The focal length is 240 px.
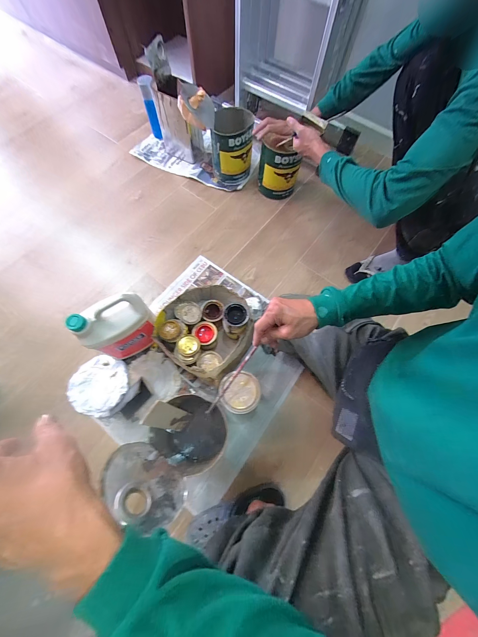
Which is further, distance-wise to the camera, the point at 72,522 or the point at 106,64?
the point at 106,64

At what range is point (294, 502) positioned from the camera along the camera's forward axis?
645 millimetres

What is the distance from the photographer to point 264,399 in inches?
28.64

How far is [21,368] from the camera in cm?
75.0

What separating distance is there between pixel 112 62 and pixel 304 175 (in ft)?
3.799

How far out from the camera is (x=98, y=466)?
652 mm

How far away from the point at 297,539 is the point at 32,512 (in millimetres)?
280

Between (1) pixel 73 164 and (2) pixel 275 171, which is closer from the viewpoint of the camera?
(2) pixel 275 171

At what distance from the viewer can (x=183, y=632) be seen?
0.156 meters

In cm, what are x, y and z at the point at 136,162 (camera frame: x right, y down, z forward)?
(-45.2, -68.7, 104.9)

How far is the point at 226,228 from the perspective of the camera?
95.7 centimetres

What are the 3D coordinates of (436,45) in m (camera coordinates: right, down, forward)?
(0.496, -0.687, 0.600)

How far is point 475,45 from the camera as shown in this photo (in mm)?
589

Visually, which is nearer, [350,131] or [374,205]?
[374,205]

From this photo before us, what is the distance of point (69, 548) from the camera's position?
161mm

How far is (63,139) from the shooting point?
109.5 cm

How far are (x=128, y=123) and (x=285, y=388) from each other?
1406 millimetres

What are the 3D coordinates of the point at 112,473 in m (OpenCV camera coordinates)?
(-0.217, 0.265, 0.409)

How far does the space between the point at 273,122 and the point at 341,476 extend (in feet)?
3.303

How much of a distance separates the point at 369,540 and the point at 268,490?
0.375 metres

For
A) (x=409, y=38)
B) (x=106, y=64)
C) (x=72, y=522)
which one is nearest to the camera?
(x=72, y=522)

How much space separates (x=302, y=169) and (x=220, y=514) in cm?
126.6

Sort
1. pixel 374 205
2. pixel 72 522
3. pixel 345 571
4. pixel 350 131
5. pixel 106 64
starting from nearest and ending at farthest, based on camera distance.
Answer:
pixel 72 522
pixel 345 571
pixel 374 205
pixel 350 131
pixel 106 64
